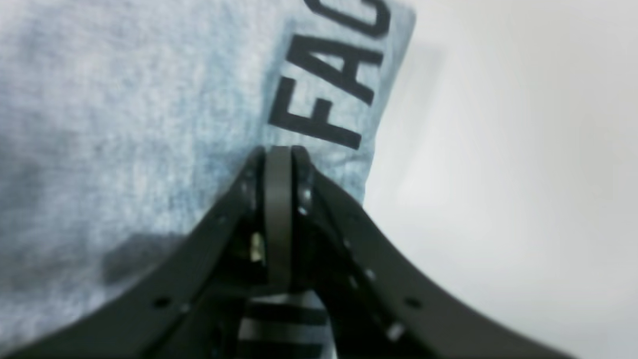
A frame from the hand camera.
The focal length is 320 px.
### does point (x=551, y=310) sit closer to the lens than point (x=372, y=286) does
no

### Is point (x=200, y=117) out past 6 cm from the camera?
yes

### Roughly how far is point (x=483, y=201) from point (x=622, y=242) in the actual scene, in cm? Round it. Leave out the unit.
7

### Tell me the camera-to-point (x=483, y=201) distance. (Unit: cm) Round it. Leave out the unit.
13

